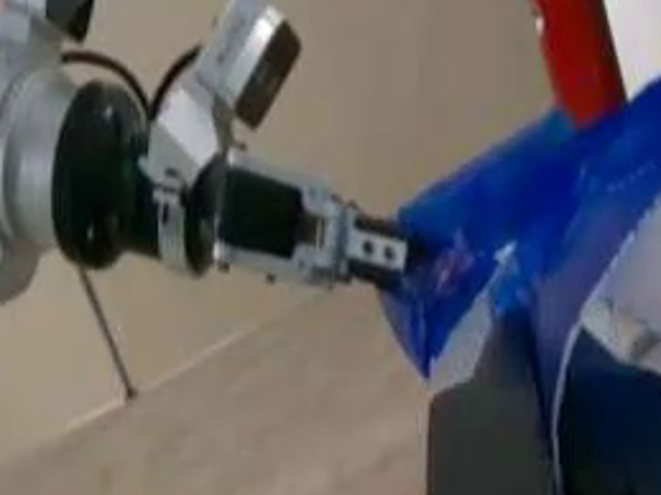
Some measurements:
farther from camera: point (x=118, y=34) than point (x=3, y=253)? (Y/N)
Y.

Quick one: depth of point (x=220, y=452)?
160 cm.

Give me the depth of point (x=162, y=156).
38 cm.

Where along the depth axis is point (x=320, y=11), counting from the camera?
231 cm.

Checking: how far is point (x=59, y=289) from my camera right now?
236 cm.

